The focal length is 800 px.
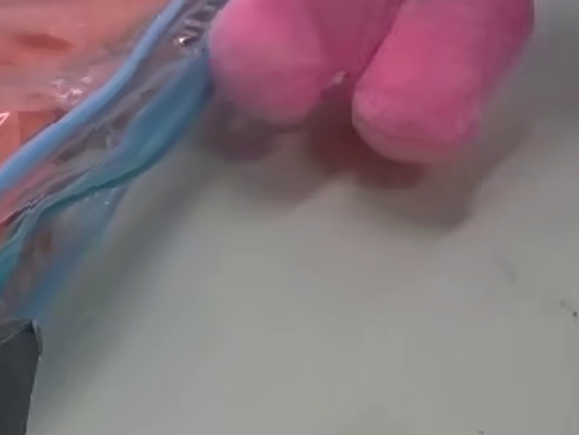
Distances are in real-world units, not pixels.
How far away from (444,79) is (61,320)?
0.363 feet

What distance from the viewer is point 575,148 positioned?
0.247 metres

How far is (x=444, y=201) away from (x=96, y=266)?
95 mm

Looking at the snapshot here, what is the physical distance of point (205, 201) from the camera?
20.1cm

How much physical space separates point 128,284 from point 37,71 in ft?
0.178

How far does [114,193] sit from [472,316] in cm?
8.9

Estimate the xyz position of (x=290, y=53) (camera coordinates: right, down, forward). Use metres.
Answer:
(0.000, -0.040, 0.202)

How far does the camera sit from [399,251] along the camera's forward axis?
0.657 ft

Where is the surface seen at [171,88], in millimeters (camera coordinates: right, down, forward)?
(-29, -31, 196)

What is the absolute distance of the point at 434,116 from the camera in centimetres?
20.5

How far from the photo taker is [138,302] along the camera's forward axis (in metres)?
0.170

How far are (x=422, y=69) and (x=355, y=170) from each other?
32 mm

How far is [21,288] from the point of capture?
6.05 inches

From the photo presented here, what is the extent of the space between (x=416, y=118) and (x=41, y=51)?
3.66 inches

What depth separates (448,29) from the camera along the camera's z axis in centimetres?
20.9

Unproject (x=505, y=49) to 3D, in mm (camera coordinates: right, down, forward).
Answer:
(56, -43, 217)

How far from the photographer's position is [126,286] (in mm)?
173

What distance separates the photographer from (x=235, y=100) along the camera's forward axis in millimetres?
208
